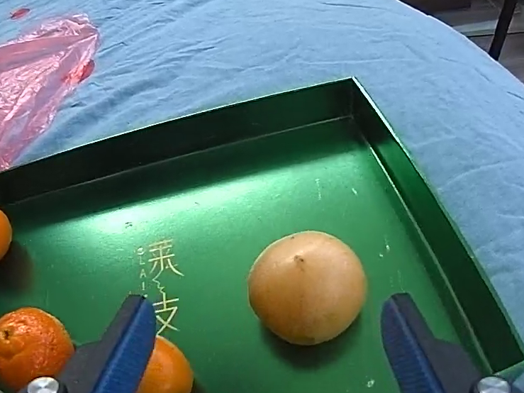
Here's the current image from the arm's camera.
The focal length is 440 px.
Input: To stop the small orange near (30, 343) from being pushed sideways into the pale yellow-brown round fruit near (306, 282), which side of the small orange near (30, 343) should a stopper go on, right or left, as the camera sees it? Return JSON.
Output: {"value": "right"}
Input: In the picture, if the small orange near (30, 343) slid a little to the right, would the sideways gap between the small orange near (30, 343) and the pale yellow-brown round fruit near (306, 282) widen? Return JSON.
Output: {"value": "no"}
Input: Which side of the photo is the green tray near (168, 212) not on, right or left? Return JSON.
Output: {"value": "right"}
Input: A puck slides from the green tray near (168, 212) horizontally toward the left border of the image. Will it go over the image's central vertical line? Return JSON.
Output: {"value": "no"}
